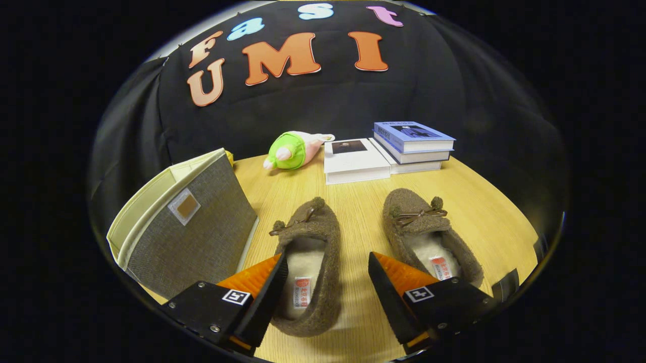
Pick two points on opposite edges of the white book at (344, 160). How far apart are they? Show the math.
Actual size ~ 15.8 cm
Endpoints: (324, 163), (383, 157)
Size in the image = sqrt((383 - 324)**2 + (163 - 157)**2) = 59 px
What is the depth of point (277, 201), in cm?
36.4
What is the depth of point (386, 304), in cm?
7.6
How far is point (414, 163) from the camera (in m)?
0.37
